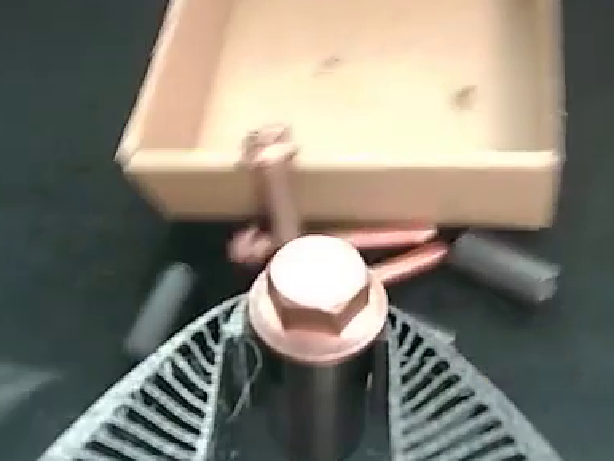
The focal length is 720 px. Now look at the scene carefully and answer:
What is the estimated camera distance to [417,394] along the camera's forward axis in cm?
10.6

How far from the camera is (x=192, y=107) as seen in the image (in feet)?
1.02

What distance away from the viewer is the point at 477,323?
10.11 inches

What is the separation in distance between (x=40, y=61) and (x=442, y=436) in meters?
0.34

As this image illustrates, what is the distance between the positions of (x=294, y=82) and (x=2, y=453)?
0.19 m

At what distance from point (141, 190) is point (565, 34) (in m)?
0.20

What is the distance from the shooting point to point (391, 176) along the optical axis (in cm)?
25.1

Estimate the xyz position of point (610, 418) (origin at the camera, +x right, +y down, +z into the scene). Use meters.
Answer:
(0.099, 0.061, 0.231)

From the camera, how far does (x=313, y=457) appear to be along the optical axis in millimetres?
137

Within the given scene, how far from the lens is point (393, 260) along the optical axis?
0.27m

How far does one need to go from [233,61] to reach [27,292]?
0.455 ft

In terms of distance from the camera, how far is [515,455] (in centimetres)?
9.3

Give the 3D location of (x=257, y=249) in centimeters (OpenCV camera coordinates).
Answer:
(-1.8, 0.7, 27.1)

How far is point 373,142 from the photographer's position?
1.001ft

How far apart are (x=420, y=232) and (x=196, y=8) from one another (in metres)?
0.14

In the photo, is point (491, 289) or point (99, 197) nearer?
point (491, 289)

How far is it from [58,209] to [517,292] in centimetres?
20.0

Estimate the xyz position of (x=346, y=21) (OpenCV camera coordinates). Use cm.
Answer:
(1.9, -10.1, 34.6)

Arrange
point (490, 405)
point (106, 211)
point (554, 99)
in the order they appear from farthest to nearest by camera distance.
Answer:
point (106, 211) > point (554, 99) > point (490, 405)

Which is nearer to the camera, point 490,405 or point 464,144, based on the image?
point 490,405

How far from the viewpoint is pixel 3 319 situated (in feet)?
0.98

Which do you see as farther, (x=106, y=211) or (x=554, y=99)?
(x=106, y=211)

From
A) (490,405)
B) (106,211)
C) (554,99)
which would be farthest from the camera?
(106,211)
